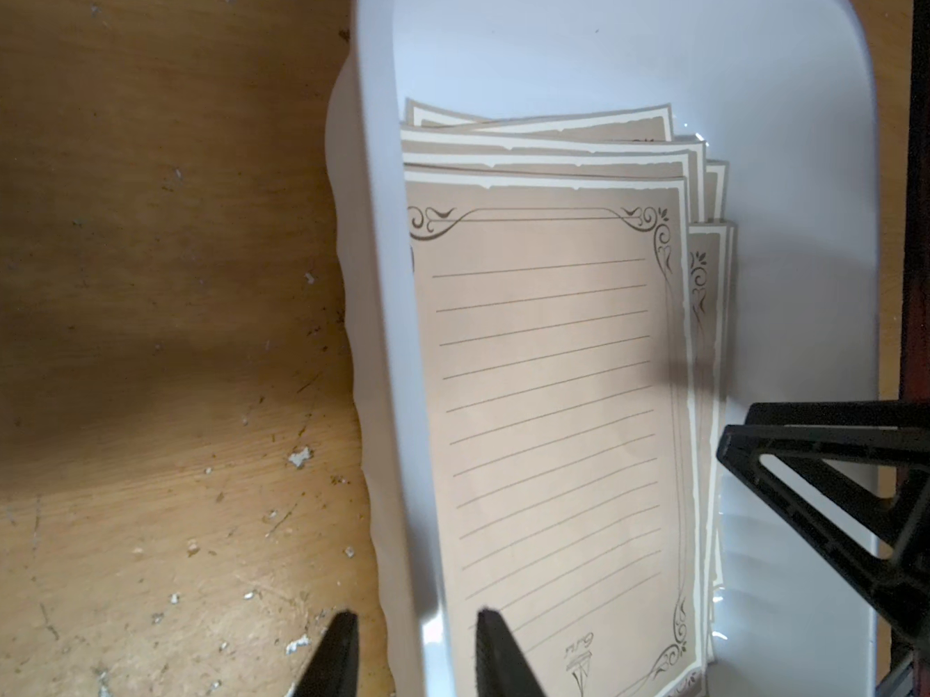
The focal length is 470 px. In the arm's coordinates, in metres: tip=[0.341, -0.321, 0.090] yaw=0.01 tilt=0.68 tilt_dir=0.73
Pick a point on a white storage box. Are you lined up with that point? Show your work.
White storage box: pixel (510, 57)
Spot straight below the gripper: (408, 633)
Error right in the image ~ 0.068 m
Error up in the image ~ 0.147 m
Image right, in the arm's axes = (cos(yaw), sin(yaw)) = (cos(0.01), sin(0.01)) = (1.000, 0.010)
Image up, in the arm's axes = (-sin(yaw), cos(yaw)) = (-0.010, 1.000)
Move = error right * image right + error up * image up = 0.068 * (1.000, 0.010) + 0.147 * (-0.010, 1.000) = (0.067, 0.148) m
New position = tip + move = (0.341, -0.321) + (0.067, 0.148) = (0.408, -0.173) m
Length of the move = sqrt(0.067**2 + 0.148**2) = 0.162 m
Lined up (within 0.02 m)? 0.162 >= 0.02, so no
